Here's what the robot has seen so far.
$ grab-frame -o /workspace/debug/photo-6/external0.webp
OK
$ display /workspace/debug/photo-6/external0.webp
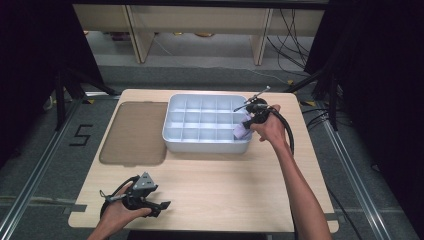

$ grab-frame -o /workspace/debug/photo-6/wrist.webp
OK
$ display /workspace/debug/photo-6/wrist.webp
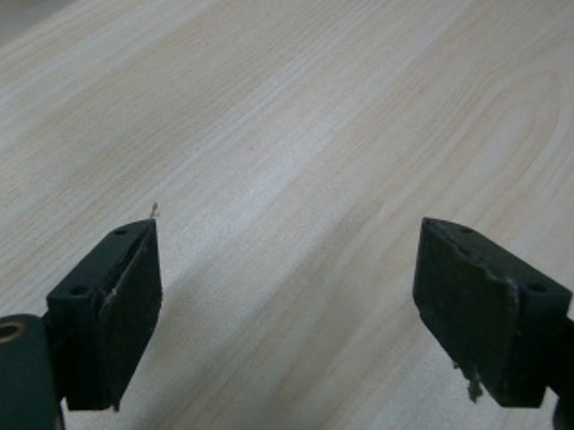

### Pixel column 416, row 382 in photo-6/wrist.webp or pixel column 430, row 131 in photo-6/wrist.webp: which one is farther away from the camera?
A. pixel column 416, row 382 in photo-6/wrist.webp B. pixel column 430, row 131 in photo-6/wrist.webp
B

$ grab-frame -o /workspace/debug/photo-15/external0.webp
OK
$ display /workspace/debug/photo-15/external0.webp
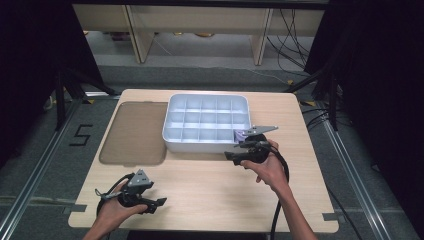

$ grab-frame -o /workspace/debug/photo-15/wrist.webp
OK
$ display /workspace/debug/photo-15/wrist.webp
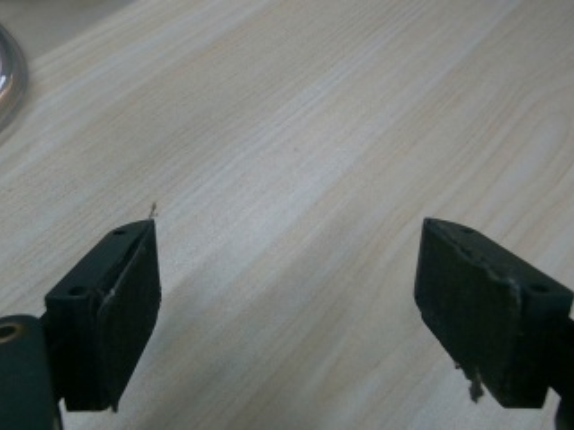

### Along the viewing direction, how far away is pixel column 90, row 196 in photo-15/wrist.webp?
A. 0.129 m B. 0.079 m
A

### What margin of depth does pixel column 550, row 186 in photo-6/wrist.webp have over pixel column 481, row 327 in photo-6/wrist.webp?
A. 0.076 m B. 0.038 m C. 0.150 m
A

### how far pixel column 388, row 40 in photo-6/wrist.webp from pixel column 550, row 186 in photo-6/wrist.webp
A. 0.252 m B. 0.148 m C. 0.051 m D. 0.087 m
D

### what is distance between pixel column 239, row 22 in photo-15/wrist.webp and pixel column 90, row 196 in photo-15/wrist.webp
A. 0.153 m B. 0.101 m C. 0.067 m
B

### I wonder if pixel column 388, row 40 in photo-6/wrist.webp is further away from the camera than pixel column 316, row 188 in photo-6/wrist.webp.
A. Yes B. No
A

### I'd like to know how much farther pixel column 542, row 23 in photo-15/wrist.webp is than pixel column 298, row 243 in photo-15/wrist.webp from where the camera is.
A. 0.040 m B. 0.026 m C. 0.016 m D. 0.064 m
D

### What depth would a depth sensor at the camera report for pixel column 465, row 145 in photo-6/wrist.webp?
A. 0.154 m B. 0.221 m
A

